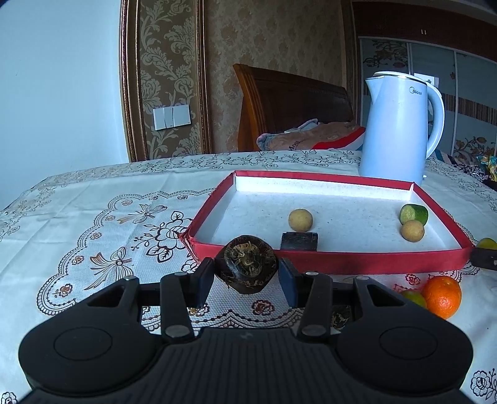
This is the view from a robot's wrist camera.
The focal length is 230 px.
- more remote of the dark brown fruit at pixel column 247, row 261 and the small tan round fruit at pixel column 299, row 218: small tan round fruit
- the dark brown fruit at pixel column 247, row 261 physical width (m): 0.038
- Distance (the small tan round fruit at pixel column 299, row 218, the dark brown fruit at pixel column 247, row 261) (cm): 13.4
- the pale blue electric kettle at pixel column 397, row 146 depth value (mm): 364
